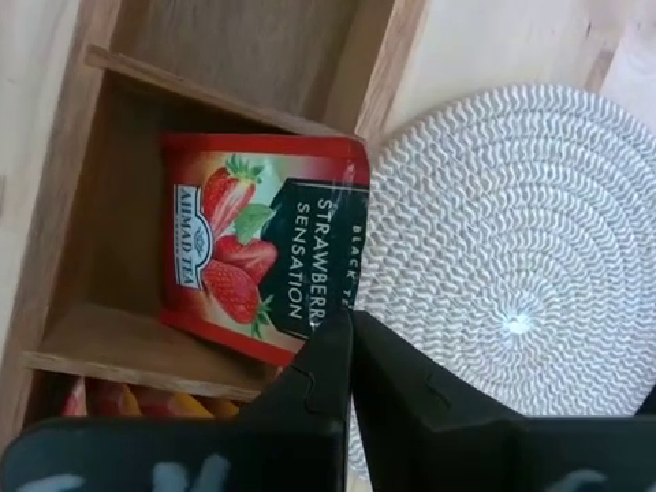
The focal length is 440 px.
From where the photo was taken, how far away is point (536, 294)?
0.666 feet

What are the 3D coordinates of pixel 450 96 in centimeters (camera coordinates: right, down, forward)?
(4.8, -5.9, 17.8)

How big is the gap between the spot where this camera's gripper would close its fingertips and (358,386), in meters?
0.022

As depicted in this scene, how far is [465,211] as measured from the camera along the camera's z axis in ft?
0.602

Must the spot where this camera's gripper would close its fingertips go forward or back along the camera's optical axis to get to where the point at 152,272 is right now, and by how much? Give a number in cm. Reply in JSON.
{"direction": "forward", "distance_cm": 4.6}

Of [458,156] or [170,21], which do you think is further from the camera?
[458,156]

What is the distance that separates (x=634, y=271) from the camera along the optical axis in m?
0.216

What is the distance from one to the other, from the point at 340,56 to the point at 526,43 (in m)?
0.084

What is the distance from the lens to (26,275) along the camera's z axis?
0.346 ft

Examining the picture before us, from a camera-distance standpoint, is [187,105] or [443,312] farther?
[443,312]

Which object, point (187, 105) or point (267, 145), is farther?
point (187, 105)

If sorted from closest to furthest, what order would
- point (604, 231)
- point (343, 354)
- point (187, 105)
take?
point (343, 354)
point (187, 105)
point (604, 231)

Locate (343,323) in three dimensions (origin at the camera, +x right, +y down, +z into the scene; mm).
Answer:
(3, 17, 97)

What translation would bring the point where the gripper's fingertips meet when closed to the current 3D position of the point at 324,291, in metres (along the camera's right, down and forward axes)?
(-0.006, -0.008, 0.002)

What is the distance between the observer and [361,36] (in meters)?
0.139

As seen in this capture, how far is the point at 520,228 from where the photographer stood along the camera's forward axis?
0.633 feet

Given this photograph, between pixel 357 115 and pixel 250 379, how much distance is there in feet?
0.269

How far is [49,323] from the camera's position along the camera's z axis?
11.4 centimetres

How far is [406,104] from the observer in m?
0.173

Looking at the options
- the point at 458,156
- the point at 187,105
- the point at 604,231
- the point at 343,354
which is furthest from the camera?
the point at 604,231

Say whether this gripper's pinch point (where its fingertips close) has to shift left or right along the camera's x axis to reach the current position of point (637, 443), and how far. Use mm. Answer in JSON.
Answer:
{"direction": "right", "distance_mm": 20}

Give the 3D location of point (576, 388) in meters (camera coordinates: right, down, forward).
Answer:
(0.122, 0.070, 0.222)

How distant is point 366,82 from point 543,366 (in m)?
0.164

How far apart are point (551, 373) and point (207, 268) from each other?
0.573ft

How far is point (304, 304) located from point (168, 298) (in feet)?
0.185

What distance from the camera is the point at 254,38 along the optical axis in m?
0.148

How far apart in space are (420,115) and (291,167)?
0.278 feet
